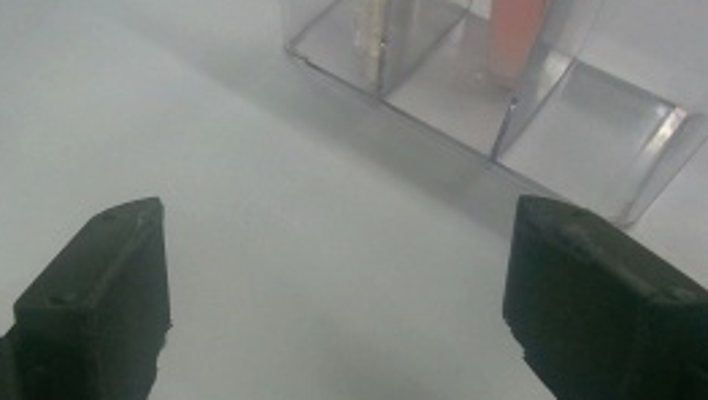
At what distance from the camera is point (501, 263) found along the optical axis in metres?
0.165

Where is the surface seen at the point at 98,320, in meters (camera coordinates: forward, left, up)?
(0.066, 0.030, -0.014)

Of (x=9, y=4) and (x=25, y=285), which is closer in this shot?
(x=25, y=285)

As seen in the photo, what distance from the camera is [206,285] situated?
6.09 inches

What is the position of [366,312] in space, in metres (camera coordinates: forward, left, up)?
(0.154, -0.003, -0.030)

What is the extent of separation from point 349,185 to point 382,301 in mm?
39

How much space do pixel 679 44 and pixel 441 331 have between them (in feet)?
0.266

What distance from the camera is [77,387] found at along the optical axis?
0.217ft

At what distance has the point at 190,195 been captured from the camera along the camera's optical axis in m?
0.171

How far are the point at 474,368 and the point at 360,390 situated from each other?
0.095 feet

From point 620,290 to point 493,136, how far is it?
117 millimetres

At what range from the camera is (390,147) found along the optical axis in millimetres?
187

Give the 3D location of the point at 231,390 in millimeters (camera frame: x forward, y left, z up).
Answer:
(139, 30, -47)

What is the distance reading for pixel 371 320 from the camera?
15.2 cm

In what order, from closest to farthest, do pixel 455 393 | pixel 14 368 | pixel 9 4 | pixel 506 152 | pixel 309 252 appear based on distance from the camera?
pixel 14 368, pixel 455 393, pixel 309 252, pixel 506 152, pixel 9 4

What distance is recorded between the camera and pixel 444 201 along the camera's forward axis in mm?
176

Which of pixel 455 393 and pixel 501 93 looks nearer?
pixel 455 393

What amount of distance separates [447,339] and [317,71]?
0.337 ft

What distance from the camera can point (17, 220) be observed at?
0.533 feet

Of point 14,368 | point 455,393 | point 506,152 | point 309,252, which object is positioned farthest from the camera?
point 506,152

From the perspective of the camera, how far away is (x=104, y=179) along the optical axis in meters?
0.173

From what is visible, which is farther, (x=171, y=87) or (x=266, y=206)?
(x=171, y=87)
